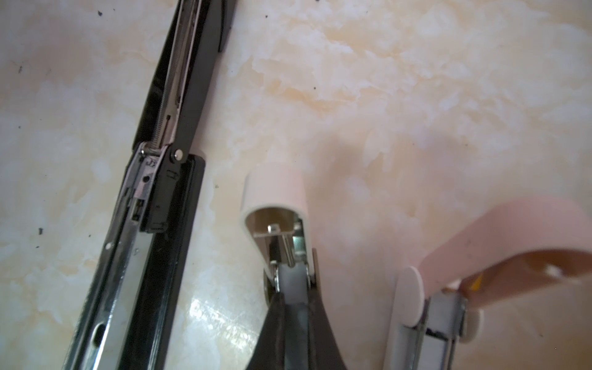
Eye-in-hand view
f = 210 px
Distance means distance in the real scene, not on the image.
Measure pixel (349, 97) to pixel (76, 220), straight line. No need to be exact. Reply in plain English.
That's roughly 199mm.
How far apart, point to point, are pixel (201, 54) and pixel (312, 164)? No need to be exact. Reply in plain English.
94mm
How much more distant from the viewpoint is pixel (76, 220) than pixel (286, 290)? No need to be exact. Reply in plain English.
Around 41mm deeper.
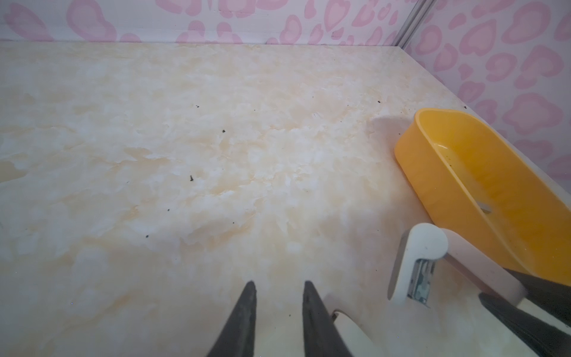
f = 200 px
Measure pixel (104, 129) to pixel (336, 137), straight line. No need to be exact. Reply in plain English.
That's roughly 316mm.
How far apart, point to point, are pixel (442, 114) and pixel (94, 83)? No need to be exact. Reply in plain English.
520mm
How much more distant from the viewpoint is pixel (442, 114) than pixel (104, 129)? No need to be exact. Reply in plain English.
Around 85mm deeper.
